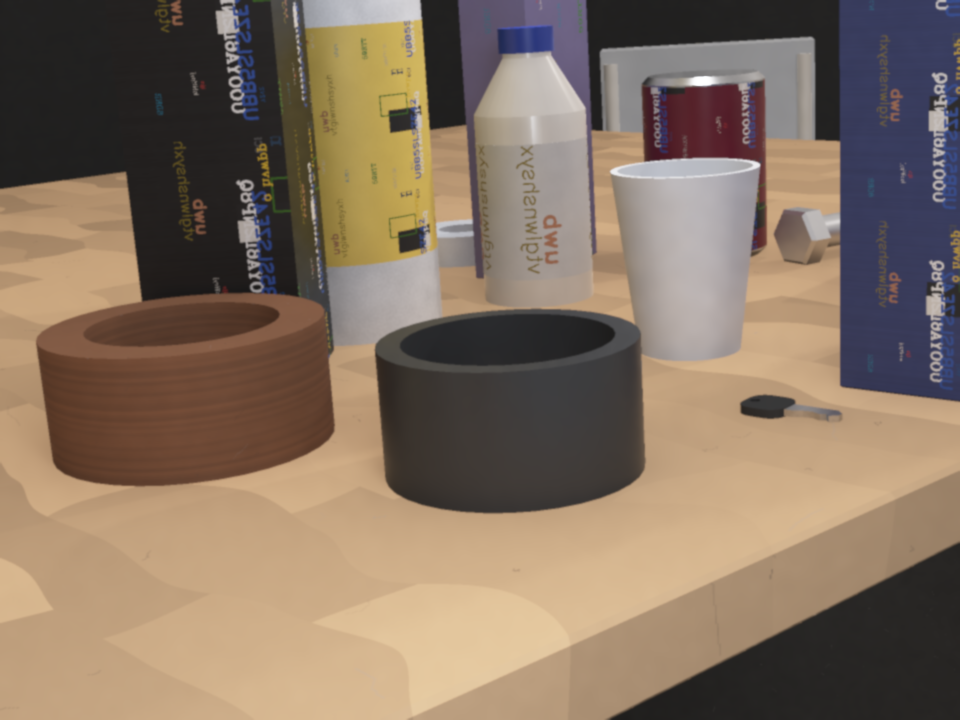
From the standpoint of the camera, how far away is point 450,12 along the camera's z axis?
3.844m

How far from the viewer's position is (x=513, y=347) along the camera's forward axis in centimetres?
54.8

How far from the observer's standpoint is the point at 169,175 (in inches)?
24.21

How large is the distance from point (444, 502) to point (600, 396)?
6.3 centimetres

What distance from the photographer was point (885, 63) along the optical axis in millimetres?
550

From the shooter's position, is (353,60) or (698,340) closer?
(698,340)

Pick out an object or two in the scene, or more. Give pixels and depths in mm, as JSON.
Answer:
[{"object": "bottle", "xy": [533, 178], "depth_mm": 761}]

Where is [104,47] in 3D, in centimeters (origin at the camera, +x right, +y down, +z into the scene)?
(-85.9, -71.5, 330.6)

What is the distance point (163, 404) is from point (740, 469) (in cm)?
20.6

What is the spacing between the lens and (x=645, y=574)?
41.9 cm

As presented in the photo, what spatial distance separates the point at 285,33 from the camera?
623mm

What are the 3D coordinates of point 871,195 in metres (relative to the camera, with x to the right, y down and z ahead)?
(0.153, -0.064, 0.565)

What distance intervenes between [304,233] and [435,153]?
0.937 meters

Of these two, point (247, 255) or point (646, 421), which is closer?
point (646, 421)

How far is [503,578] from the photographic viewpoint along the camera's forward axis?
0.423 m

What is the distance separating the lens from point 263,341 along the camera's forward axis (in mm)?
527

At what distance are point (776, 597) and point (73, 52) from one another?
3099 mm

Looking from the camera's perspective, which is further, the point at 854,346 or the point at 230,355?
the point at 854,346
